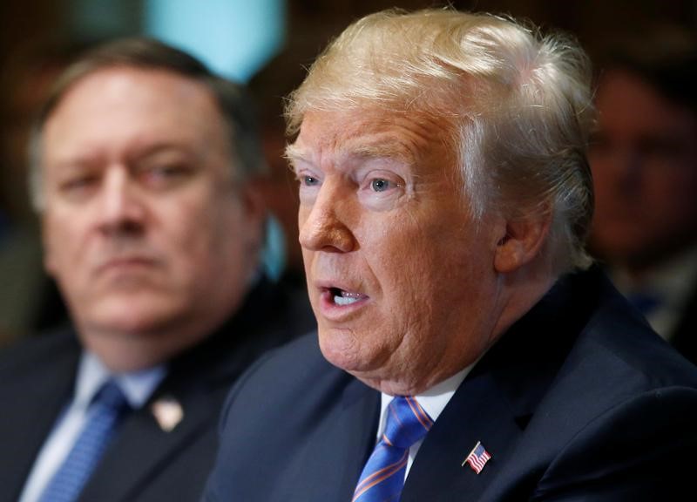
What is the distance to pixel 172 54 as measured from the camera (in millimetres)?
5488

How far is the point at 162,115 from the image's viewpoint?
5328 millimetres

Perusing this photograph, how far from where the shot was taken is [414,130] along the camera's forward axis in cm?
311

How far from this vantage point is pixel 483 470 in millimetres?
3111

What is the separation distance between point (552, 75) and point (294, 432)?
0.77 m

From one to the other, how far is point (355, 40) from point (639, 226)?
377 cm

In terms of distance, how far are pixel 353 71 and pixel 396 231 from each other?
0.23 meters

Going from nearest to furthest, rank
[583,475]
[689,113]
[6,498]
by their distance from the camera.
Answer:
[583,475] < [6,498] < [689,113]

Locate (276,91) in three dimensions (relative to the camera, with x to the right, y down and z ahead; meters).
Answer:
(-0.22, -0.49, 7.15)

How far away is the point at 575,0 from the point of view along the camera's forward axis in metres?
9.08

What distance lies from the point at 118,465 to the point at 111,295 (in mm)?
627

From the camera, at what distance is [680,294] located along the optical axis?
6762 mm

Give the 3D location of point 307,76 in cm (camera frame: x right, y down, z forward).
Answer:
(-6, -26, 343)

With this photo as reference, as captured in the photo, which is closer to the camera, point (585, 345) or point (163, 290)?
point (585, 345)

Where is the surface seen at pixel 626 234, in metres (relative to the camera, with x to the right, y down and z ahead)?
(0.84, -0.05, 7.00)

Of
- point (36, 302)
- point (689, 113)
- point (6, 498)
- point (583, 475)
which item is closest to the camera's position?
point (583, 475)

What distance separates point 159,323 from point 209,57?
19.1 feet

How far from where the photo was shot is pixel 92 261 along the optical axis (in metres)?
5.36

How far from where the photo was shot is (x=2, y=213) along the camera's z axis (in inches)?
393

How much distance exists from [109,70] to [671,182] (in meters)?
2.08

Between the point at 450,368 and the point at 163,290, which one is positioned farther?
the point at 163,290

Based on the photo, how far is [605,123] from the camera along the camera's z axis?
7.07m

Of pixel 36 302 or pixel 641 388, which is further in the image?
pixel 36 302
